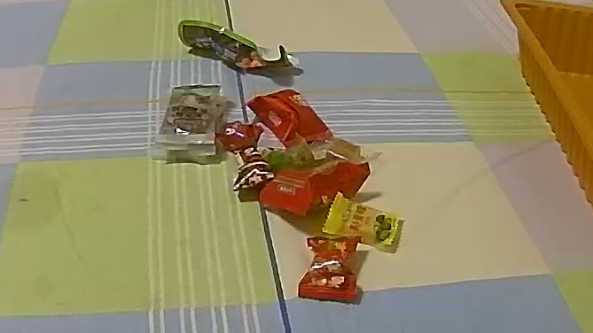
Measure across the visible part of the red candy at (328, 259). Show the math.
Physical size ≈ 3.8 cm
Edges: (327, 299), (329, 238)
Apparent size = sqrt((329 - 327)^2 + (299 - 238)^2) = 61 px
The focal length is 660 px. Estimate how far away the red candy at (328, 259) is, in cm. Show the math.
Depth = focal length * physical size / apparent size = 660 * 3.8 / 61 = 41.1 cm
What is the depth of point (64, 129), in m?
0.488
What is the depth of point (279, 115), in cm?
49.4
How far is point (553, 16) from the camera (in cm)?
58.7
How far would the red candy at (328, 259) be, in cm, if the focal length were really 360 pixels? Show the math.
Depth = focal length * physical size / apparent size = 360 * 3.8 / 61 = 22.4 cm
